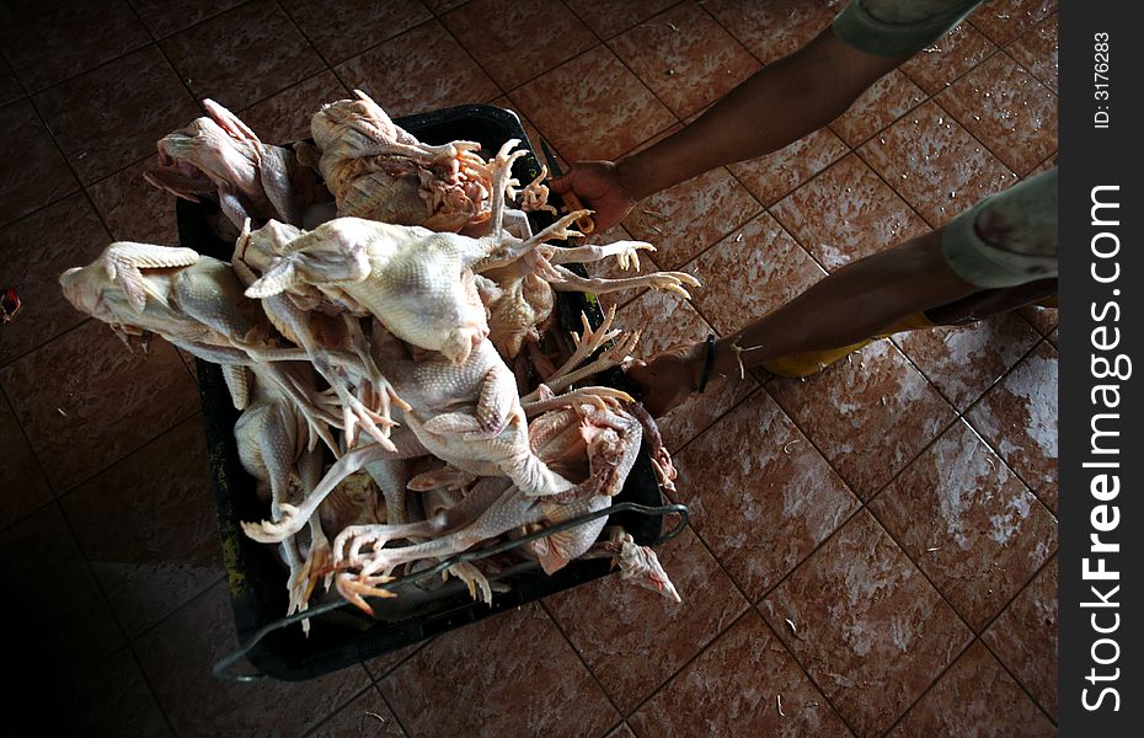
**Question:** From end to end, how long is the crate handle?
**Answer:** The longest visible dimension of the crate handle is 51.2cm.

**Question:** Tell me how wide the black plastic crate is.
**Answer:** In reality, the black plastic crate is 50.7cm wide.

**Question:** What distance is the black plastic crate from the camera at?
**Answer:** The distance from the camera to the black plastic crate is 112.2cm.

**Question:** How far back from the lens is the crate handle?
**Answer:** Seen from the camera, the crate handle lies at a depth of 97.1cm.

